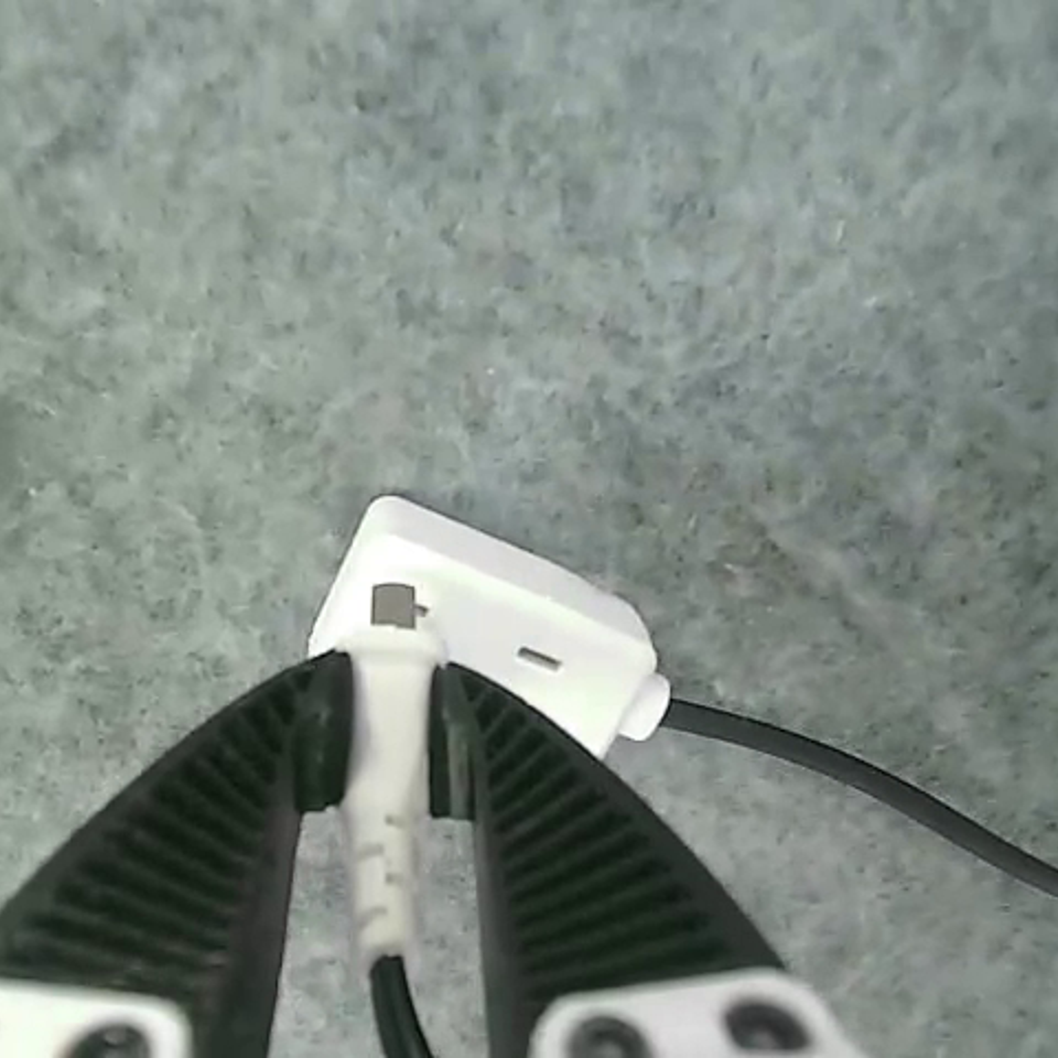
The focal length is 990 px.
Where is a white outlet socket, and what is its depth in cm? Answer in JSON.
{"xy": [508, 620], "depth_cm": 15.0}
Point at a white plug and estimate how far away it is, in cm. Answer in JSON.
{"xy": [380, 847], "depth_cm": 11.9}
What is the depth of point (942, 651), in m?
0.173
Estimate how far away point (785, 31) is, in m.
0.141
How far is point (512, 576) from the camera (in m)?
0.152
